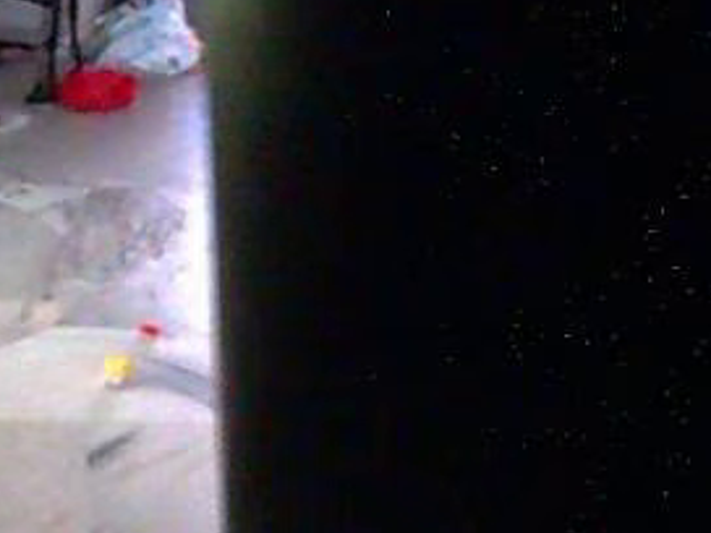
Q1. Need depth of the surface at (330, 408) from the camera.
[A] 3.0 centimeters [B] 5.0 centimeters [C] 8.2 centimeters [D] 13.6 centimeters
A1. B

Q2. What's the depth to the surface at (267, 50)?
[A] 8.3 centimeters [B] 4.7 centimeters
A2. B

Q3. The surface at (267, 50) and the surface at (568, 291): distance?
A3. 1.7 centimeters

